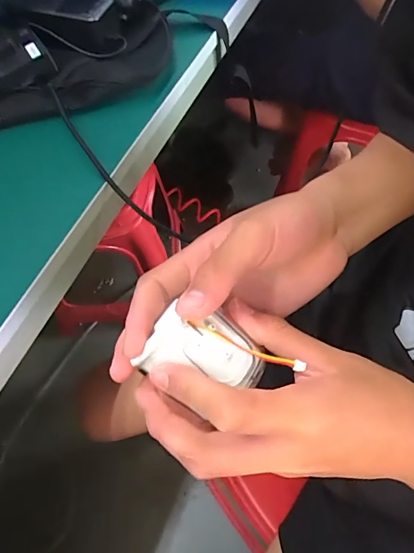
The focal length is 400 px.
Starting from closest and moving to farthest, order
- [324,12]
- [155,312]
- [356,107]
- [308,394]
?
[308,394] → [155,312] → [324,12] → [356,107]

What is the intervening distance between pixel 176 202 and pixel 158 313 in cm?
98.9

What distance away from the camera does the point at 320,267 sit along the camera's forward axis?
0.854 ft

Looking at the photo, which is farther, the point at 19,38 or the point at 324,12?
the point at 324,12

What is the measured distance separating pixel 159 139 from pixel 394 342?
338mm

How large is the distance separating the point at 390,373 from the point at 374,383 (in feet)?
0.076

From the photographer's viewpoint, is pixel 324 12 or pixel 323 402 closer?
pixel 323 402

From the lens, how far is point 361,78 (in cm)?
82.4

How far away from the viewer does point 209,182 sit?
1.312 meters

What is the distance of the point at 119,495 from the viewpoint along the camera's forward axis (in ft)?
3.371

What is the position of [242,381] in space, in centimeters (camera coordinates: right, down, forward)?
(1.9, 5.6, 22.3)

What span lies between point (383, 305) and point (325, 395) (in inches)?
8.91

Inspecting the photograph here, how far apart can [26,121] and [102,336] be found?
2.278 ft

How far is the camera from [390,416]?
0.736ft

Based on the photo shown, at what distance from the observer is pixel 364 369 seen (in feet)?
0.761

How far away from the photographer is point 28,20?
461 millimetres

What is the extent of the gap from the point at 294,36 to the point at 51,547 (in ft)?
3.941

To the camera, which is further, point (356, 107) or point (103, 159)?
point (356, 107)

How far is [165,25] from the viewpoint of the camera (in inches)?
19.36

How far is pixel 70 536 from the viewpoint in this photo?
96.8 centimetres

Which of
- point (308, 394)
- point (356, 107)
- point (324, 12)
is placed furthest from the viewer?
point (356, 107)

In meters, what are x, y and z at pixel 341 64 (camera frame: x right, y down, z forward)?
(0.279, -0.439, 0.798)

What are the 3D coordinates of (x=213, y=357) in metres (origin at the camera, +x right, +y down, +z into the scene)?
(0.004, 0.043, 0.223)
